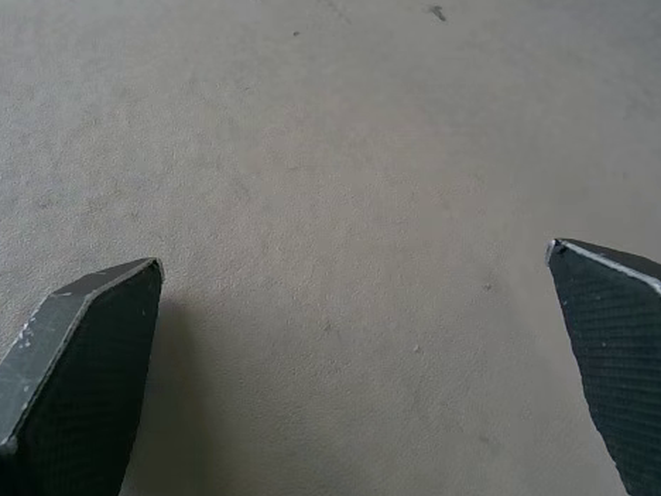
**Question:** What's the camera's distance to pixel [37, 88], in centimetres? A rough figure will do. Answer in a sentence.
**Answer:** From the viewpoint of this photo, pixel [37, 88] is 13 centimetres away.

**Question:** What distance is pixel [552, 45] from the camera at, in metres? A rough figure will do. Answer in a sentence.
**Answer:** Seen from the camera, pixel [552, 45] lies at a depth of 0.19 metres.

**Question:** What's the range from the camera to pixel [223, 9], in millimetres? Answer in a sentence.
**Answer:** The camera sees pixel [223, 9] at a depth of 164 millimetres.

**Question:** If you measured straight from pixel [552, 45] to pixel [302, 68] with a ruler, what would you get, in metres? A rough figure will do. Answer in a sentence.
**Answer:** The direct distance between pixel [552, 45] and pixel [302, 68] works out to 0.09 metres.

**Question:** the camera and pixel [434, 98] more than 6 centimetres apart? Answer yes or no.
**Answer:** Yes

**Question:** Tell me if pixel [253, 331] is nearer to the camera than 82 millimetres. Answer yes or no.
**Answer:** No

